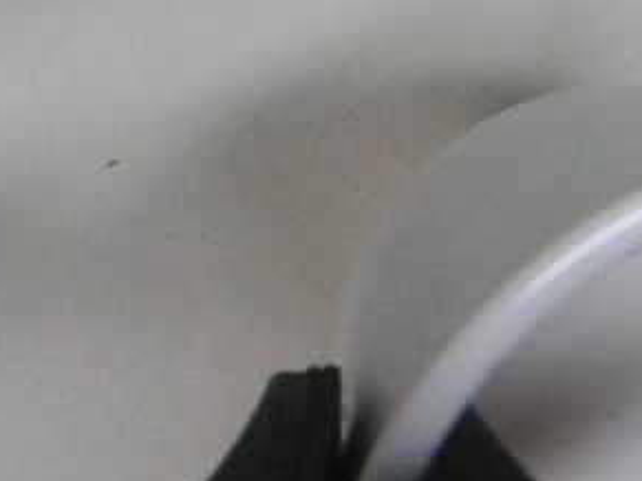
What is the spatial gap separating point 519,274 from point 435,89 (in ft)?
0.41

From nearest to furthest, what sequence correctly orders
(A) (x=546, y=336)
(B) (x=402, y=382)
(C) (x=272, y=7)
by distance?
(B) (x=402, y=382) < (A) (x=546, y=336) < (C) (x=272, y=7)

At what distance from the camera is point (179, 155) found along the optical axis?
20.6cm

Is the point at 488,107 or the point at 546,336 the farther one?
the point at 488,107

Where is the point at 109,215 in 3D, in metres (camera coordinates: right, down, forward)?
(-0.040, -0.005, 0.204)

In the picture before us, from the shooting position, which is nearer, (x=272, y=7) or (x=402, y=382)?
(x=402, y=382)

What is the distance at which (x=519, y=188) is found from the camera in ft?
0.45

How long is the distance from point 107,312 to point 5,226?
0.96 inches

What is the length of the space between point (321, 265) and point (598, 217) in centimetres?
12.0

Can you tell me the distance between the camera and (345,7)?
21.1 centimetres

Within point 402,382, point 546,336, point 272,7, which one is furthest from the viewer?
point 272,7

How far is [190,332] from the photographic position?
0.669ft

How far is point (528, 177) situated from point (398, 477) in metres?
0.07

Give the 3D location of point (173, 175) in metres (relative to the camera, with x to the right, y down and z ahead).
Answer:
(-0.028, -0.012, 0.206)

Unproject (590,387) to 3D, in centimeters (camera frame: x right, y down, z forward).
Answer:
(4.7, 2.5, 18.7)

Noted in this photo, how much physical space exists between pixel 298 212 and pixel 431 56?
1.61 inches

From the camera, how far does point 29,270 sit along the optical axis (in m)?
0.20

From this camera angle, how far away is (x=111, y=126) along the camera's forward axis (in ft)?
0.67

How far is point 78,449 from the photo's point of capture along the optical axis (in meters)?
0.20

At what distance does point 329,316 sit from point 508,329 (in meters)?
0.12

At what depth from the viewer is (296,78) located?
0.21 meters

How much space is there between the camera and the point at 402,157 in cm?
21.0

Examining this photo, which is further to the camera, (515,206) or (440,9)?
(440,9)
